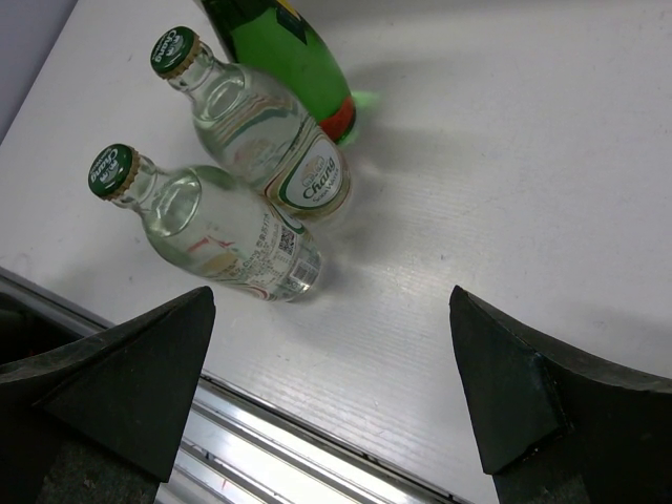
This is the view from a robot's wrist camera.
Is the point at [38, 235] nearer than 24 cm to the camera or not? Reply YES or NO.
NO
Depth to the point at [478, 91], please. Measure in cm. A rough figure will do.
31 cm
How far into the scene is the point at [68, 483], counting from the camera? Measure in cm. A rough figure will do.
8 cm
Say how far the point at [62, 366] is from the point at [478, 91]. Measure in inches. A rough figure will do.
12 in
